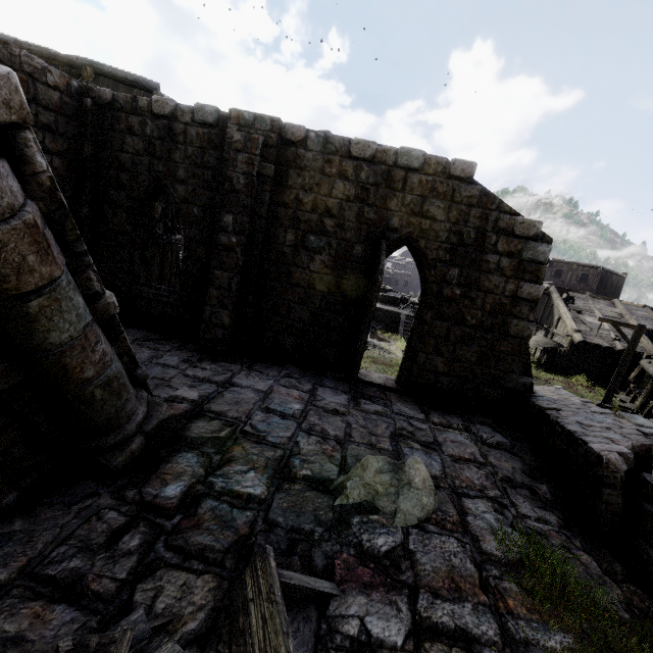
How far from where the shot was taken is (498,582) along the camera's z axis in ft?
13.1

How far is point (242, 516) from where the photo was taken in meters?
4.11

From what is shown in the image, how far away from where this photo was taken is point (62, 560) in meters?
3.20

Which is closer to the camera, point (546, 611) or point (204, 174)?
point (546, 611)

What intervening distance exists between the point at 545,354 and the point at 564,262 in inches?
655

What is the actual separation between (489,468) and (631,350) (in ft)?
38.8

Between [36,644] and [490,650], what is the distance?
405cm

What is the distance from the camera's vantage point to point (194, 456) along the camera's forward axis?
4910 mm

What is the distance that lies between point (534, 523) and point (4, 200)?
738 centimetres

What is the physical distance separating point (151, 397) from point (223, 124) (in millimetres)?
6958

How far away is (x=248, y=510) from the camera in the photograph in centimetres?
421

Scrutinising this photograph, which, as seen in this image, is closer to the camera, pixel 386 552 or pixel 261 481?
pixel 386 552

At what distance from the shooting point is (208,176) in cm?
849

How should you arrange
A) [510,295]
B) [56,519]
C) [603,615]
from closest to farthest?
[56,519] < [603,615] < [510,295]

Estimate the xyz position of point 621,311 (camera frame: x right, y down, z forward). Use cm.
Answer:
(2236, -112, 2472)

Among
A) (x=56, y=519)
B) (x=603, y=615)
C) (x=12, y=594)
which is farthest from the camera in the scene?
(x=603, y=615)

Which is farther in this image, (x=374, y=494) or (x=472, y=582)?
(x=374, y=494)

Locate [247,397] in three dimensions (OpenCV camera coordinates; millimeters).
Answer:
(-1676, 1503, 6922)

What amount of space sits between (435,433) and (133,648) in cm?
621

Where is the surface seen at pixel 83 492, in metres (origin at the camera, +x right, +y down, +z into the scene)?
(-2.95, 2.01, 3.95)

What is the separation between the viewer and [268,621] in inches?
106

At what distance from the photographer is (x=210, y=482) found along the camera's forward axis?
14.8ft

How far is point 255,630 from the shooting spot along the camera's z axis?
275cm
